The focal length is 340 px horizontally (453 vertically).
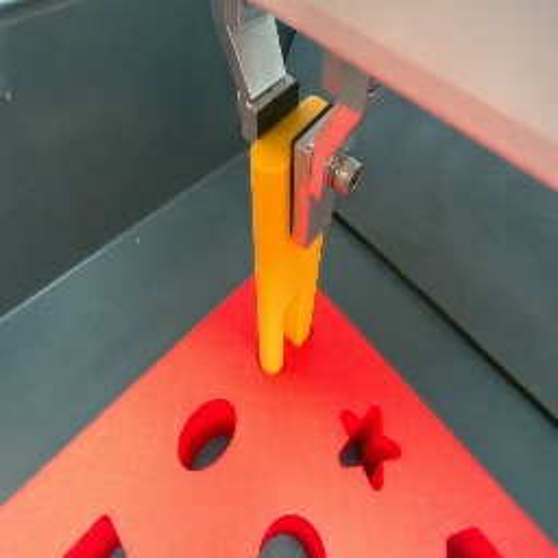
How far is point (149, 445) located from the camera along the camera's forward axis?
0.189 metres

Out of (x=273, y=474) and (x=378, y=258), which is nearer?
(x=273, y=474)

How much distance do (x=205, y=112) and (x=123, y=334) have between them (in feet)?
0.605

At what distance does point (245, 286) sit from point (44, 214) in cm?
17.3

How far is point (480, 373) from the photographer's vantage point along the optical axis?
0.936 ft

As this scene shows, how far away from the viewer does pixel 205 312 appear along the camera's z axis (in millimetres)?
293

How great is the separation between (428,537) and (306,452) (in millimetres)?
71

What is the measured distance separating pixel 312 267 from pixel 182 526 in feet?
0.398

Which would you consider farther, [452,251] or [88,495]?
[452,251]

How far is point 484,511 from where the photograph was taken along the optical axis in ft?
0.613

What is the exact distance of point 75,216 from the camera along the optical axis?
0.956 feet

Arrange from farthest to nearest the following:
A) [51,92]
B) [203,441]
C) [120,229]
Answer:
[120,229] > [51,92] > [203,441]

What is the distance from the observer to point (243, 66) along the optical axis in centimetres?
12.0

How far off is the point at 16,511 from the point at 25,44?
22.3 centimetres

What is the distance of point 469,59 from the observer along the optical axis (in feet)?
0.201

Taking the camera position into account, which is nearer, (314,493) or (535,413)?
(314,493)

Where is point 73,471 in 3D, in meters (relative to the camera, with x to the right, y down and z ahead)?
(-0.107, 0.078, 0.180)

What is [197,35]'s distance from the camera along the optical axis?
1.024 ft

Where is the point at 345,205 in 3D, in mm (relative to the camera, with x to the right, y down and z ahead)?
(75, -56, 351)

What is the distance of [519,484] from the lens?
24.5 cm

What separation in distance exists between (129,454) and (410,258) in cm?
26.1

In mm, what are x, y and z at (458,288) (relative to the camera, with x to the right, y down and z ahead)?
(163, 7, 297)

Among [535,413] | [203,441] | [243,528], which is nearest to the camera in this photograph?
[243,528]
